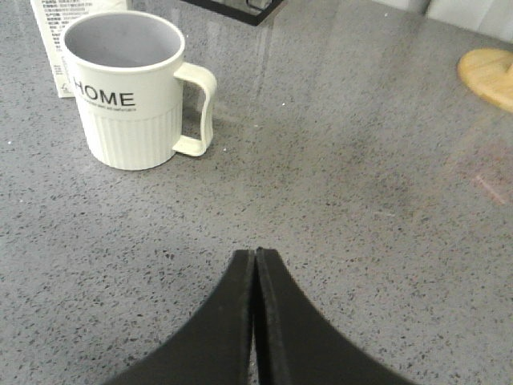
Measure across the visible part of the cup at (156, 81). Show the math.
Real size ≈ 9.4 cm
Edge pixels: (76, 101), (206, 69)
Apparent size = sqrt((206 - 76)^2 + (101 - 69)^2) = 134 px
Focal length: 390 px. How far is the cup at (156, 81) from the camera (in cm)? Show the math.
Distance from the camera = focal length * real size / apparent size = 390 * 9.4 / 134 = 27.4 cm
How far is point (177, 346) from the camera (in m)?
0.07
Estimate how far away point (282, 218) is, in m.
0.31
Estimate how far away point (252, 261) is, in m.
0.10
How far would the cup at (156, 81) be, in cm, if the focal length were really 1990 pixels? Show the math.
Distance from the camera = focal length * real size / apparent size = 1990 * 9.4 / 134 = 139.6 cm
